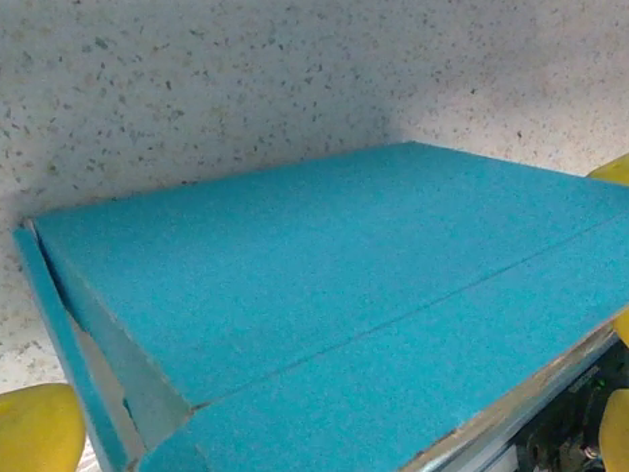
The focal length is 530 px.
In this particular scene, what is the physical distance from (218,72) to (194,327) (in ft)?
0.486

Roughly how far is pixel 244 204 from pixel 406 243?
0.069 meters

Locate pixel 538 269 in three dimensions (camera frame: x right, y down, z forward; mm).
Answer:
(57, 8, 132)

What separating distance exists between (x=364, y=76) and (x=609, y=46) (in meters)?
0.285

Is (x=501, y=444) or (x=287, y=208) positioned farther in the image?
(x=501, y=444)

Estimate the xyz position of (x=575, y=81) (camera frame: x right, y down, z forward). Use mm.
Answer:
(209, -123, 407)

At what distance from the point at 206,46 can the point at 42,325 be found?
13.1 centimetres

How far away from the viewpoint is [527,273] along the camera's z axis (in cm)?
13.0

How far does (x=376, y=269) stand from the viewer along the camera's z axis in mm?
136

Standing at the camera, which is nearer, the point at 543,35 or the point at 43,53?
the point at 43,53

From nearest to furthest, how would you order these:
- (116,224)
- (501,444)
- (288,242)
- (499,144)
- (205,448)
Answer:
(205,448)
(288,242)
(116,224)
(499,144)
(501,444)

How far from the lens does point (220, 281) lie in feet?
0.440

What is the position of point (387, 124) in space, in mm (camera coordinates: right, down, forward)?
(41, -62, 292)

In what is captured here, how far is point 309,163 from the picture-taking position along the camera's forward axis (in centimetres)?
25.0

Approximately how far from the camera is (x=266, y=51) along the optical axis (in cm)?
24.3

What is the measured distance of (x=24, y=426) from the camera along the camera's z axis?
0.081m

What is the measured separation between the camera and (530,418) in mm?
411

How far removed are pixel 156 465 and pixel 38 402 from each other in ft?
0.070

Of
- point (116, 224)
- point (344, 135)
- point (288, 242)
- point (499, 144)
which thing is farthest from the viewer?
point (499, 144)

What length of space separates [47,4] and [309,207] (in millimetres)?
120

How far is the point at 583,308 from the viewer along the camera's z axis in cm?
11.8

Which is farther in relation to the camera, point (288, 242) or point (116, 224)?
point (116, 224)

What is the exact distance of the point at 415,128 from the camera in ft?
1.002
